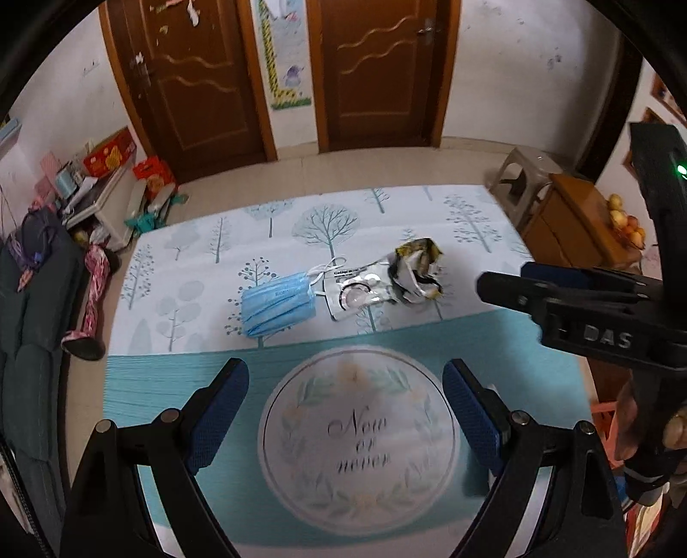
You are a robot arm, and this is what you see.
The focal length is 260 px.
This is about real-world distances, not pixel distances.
Measured point to point, the spot at pixel 151,110 and the spot at pixel 348,179 are 1.5 metres apart.
The distance from the camera to the spot at pixel 316,347 is 0.3 metres.
The camera is separated from the spot at pixel 483,156 by 1.7 metres.
